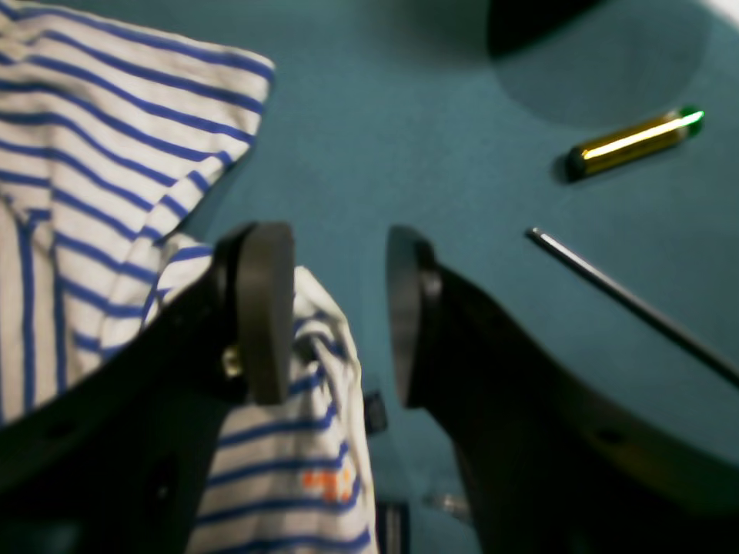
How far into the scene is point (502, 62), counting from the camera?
I'd say 20.6cm.
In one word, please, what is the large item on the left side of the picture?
Cloth
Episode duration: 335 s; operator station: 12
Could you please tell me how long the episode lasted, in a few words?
335 s
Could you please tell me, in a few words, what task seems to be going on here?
Handling a striped cloth
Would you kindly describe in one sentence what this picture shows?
A dark two-fingered gripper is held above a blue-green surface with a striped cloth on the left, and a shiny gold-coloured cylinder and a thin metal rod on the right.
